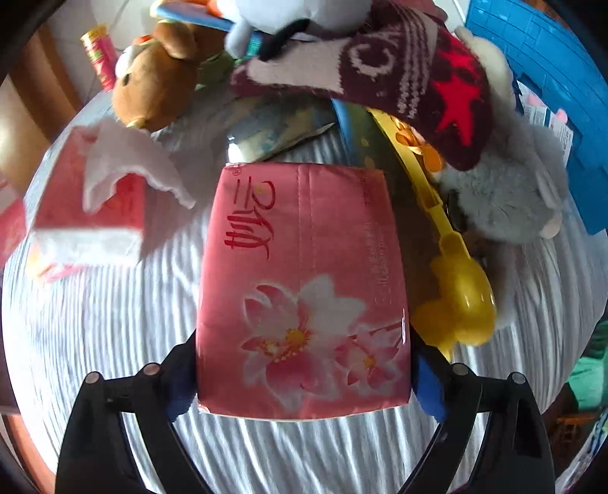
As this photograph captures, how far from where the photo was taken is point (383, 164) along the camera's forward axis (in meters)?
0.144

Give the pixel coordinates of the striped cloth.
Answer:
[95, 323]

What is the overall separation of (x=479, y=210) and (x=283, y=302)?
0.373ft

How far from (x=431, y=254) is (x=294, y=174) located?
0.110 metres

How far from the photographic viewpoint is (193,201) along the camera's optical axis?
0.160m

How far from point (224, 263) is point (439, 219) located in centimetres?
11.4

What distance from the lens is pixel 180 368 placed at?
0.226ft

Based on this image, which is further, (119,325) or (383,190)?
(119,325)

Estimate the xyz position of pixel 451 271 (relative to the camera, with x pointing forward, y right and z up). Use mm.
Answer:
(107, 79, -8)

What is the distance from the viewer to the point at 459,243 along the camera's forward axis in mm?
109

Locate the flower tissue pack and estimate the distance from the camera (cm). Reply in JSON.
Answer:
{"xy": [304, 289], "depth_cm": 8.7}

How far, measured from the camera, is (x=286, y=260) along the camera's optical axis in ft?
0.296

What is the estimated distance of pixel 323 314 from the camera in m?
0.084

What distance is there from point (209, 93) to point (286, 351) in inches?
12.30

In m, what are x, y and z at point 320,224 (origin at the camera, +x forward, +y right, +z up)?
(0.096, 0.007, 0.014)

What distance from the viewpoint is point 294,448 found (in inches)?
4.20

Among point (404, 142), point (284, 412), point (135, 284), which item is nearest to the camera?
point (284, 412)

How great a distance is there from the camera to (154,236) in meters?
0.157

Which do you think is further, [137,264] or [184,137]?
[184,137]
